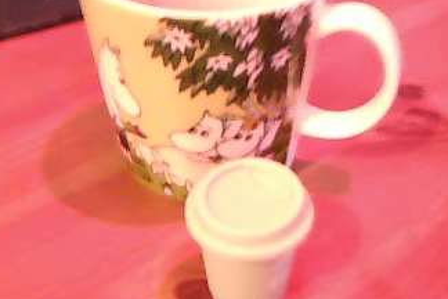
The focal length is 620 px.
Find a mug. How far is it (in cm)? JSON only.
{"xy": [206, 14], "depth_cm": 17.5}
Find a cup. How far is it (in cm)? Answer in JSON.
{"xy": [249, 209], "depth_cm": 17.5}
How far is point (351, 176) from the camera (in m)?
0.25
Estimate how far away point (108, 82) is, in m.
0.21
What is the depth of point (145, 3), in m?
0.24
